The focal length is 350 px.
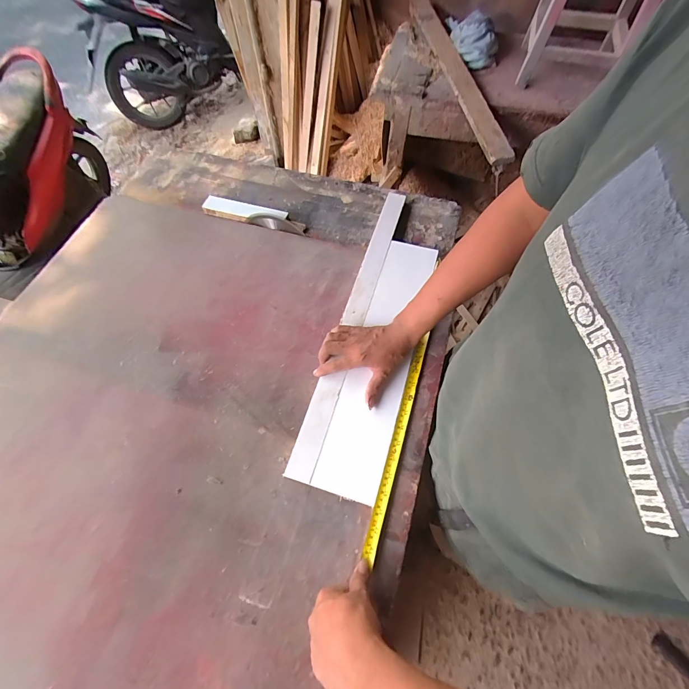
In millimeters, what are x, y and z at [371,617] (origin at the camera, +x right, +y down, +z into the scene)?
(28, 284, 368)

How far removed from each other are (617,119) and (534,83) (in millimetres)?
1353

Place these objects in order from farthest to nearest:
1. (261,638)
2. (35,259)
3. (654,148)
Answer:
(35,259)
(261,638)
(654,148)

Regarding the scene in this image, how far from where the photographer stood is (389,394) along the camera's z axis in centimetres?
58.8

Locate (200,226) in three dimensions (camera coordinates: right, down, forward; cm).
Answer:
(-33.0, -27.1, 80.9)

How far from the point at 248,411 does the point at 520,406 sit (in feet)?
1.439

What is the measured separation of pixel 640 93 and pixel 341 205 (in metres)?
0.652

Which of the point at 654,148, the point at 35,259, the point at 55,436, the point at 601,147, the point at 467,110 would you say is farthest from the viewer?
the point at 35,259

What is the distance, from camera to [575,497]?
254 mm

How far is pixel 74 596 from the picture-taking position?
1.605ft

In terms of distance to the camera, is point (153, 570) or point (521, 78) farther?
point (521, 78)

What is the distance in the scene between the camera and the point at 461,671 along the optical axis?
3.660ft

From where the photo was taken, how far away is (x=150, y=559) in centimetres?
50.1

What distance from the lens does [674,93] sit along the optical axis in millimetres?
188

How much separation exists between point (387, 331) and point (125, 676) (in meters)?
0.574

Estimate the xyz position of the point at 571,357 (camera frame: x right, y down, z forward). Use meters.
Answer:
(0.152, 0.009, 0.238)

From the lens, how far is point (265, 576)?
49.0cm

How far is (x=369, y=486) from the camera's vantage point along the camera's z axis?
0.528m

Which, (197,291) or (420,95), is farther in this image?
(420,95)

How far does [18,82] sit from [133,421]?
226.8 centimetres

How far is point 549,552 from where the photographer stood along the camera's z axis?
32.4cm

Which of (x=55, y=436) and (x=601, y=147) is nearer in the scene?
(x=601, y=147)
